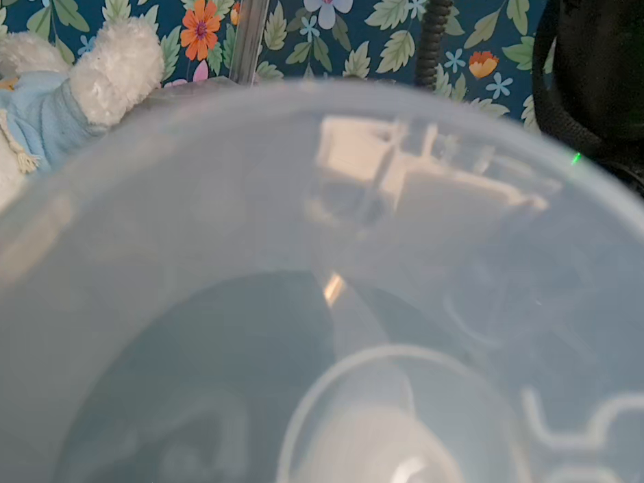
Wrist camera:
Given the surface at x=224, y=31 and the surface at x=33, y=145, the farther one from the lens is the surface at x=224, y=31.
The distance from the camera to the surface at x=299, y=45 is 30.3 inches.
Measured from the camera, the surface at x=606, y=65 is 6.9 inches away.
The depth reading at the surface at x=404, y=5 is 26.7 inches.
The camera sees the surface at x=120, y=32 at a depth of 17.9 inches.
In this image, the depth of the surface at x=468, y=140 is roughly 2.8 inches.
